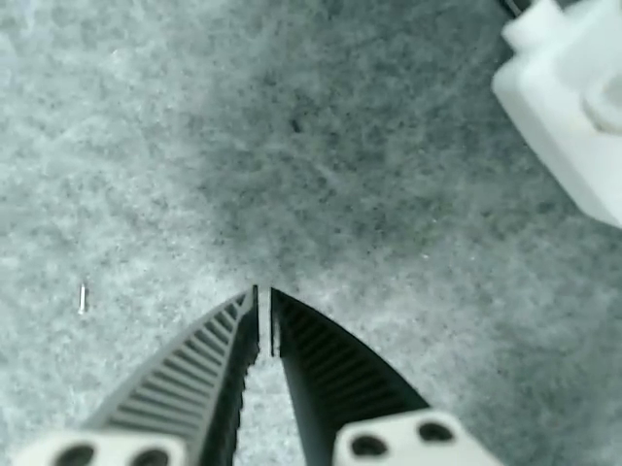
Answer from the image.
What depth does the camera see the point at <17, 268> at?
13.6 cm
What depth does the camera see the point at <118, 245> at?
13.3 cm
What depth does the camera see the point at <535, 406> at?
14.3 cm
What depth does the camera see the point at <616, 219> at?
10.3 cm
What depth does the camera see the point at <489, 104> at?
11.5 cm
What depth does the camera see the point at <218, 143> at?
12.2 cm
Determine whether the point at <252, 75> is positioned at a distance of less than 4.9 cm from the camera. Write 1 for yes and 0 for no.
0
